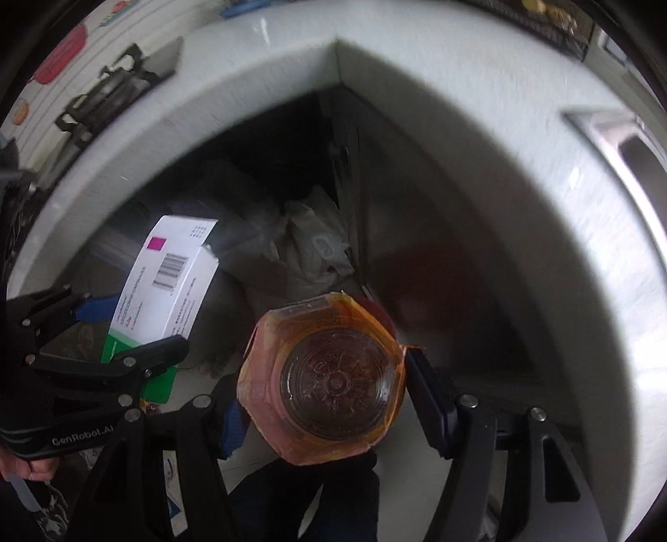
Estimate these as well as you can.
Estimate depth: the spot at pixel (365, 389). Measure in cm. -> 9.1
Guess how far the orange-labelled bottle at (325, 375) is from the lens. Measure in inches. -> 3.7
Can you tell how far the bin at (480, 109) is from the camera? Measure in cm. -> 7.6
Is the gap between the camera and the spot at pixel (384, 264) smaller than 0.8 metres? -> Yes
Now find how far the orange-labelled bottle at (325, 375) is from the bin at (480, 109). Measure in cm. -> 13.2
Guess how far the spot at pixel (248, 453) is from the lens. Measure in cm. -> 75.2
